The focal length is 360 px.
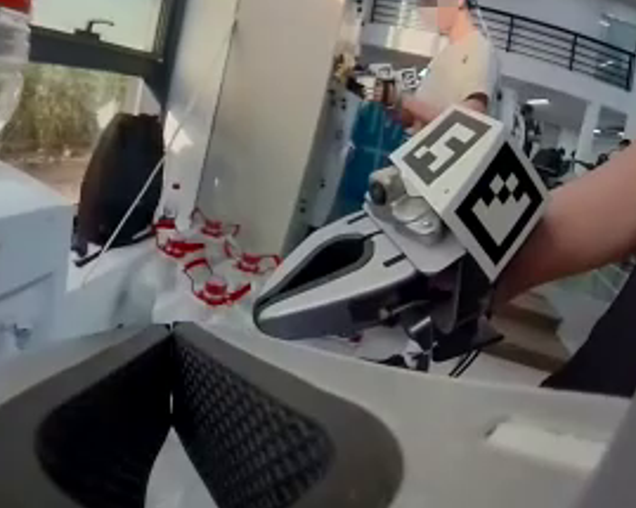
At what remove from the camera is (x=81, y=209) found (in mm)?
1080

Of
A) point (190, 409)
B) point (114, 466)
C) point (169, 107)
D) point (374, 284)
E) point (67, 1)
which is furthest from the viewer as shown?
point (169, 107)

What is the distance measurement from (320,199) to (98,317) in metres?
1.46

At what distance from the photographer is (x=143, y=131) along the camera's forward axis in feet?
3.56

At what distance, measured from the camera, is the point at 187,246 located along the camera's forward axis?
111.8 centimetres

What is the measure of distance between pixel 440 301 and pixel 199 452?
0.18 m

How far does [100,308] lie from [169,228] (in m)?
0.39

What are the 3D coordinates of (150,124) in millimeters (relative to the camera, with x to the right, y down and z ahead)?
(-581, -452, 1115)

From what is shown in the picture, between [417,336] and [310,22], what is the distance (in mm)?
1300

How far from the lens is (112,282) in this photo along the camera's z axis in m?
1.08

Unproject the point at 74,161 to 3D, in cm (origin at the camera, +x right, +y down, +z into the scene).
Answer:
(-98.3, -34.0, 120.0)

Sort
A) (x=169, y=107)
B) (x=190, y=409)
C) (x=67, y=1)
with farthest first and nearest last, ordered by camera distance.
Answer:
(x=169, y=107)
(x=67, y=1)
(x=190, y=409)

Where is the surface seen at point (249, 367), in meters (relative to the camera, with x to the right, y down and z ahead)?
(-0.015, 0.027, 0.087)

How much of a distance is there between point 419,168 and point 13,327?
0.54 m

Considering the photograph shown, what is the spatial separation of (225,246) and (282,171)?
393mm

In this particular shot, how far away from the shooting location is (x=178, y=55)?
4.244 feet

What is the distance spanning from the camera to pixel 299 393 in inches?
3.11

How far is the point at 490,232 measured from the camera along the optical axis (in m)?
0.22

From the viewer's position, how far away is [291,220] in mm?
1484

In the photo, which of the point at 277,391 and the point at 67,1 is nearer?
the point at 277,391

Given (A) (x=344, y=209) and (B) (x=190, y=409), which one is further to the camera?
(A) (x=344, y=209)

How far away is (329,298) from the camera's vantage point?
0.756ft

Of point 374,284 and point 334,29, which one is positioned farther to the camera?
point 334,29
